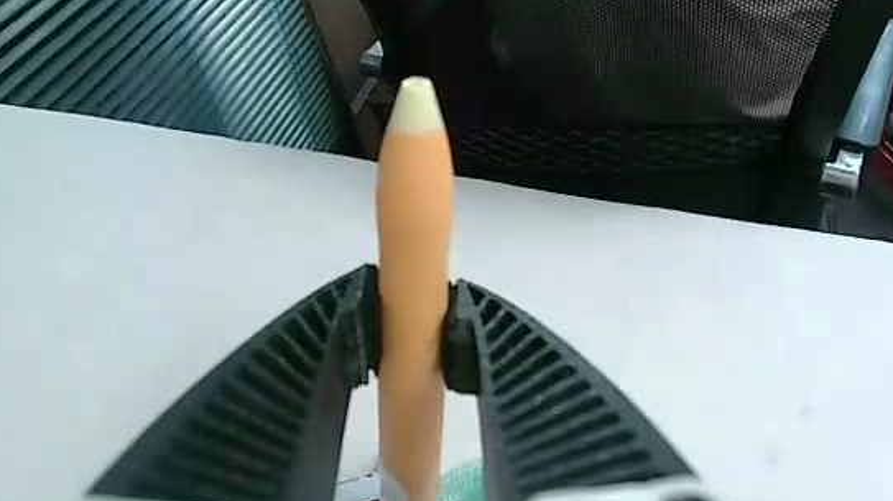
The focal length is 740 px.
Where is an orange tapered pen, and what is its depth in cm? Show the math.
Position in the image: (415, 171)
Endpoints: (383, 324), (442, 326)
Span in the image = sqrt((442 - 383)^2 + (326 - 324)^2) = 59 px
Real span: about 1.0 cm
Distance = focal length * real span / span in the image = 740 * 1.0 / 59 = 12.5 cm
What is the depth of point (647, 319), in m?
0.43
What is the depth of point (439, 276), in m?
0.13
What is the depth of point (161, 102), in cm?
94.8
